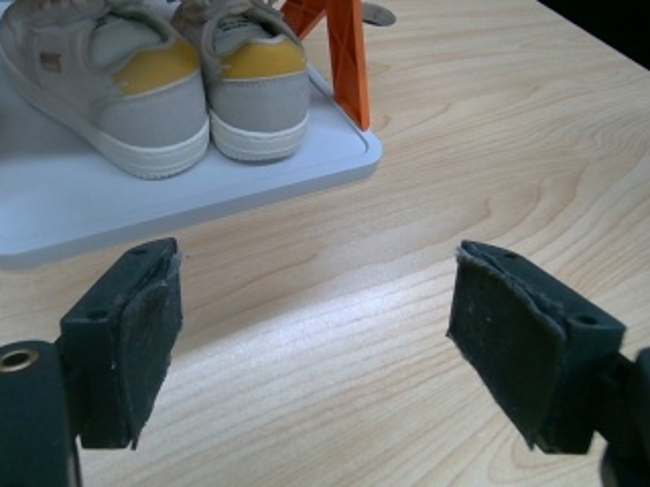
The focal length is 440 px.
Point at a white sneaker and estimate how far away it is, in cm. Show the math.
Location: (240, 35)
Opposite edges: (206, 88), (304, 54)
Size in pixels = √((304 − 206)² + (88 − 54)²) = 104 px
Real size ≈ 5.6 cm
Depth = focal length × real size / size in pixels = 440 × 5.6 / 104 = 23.7 cm
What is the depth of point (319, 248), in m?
0.249
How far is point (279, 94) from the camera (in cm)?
23.4
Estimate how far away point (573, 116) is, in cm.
39.1
